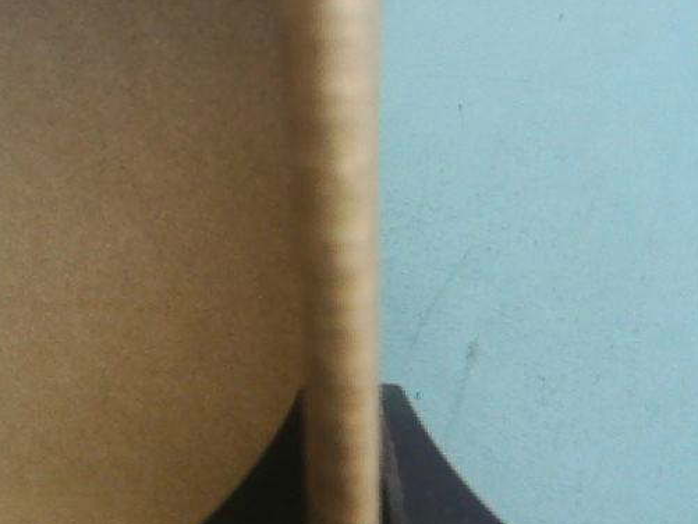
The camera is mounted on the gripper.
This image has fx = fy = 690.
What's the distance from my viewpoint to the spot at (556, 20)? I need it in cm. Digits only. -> 42.0
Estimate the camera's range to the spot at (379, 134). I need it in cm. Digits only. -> 39.9
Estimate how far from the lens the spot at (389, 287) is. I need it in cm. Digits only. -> 38.1
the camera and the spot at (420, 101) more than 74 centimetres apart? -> no
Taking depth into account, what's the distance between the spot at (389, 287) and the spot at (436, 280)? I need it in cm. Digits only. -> 2.7
